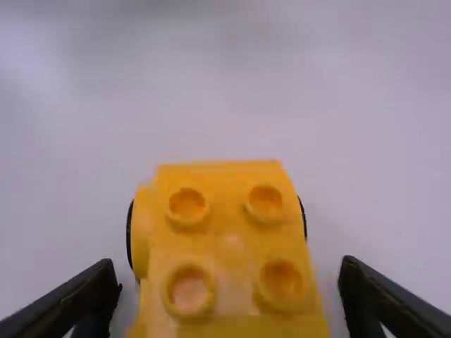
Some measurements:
In this image, the depth of the curved yellow plastic block @ (248, 239) is roughly 0.077 m.
With respect to the gripper tips, the lateral displacement of the curved yellow plastic block @ (248, 239) is 0.005 m right.
